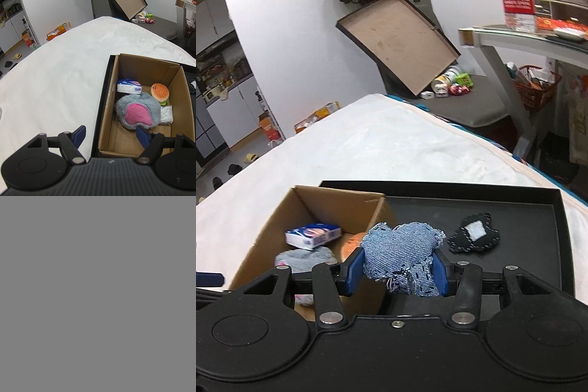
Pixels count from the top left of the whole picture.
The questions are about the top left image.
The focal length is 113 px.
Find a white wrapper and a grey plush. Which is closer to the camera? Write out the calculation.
White wrapper: at (167, 116), depth ≈ 22.4 cm
Grey plush: at (138, 111), depth ≈ 19.5 cm
Compare the depths: 19.5 < 22.4
Closer: grey plush
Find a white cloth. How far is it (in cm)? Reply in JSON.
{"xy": [60, 75], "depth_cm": 36.1}
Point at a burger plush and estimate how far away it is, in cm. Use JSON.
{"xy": [160, 92], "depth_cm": 24.6}
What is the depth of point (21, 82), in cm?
37.1
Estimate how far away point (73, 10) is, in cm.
110.4
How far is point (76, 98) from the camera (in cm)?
30.6
